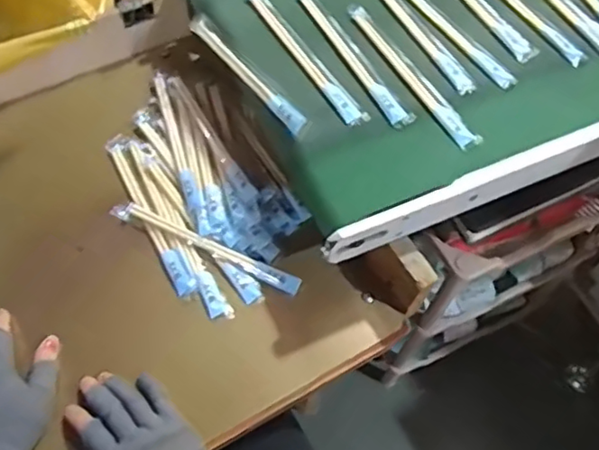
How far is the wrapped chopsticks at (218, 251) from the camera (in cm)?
66.8
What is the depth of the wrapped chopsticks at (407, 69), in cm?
66.5
